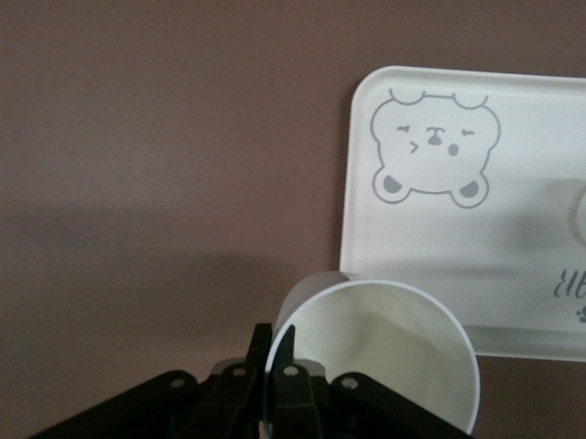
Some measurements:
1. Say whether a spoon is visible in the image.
No, none visible.
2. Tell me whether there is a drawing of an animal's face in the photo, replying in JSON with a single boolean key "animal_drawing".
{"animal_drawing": true}
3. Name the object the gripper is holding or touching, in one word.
Cup
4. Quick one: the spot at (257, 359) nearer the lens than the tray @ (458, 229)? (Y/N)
Y
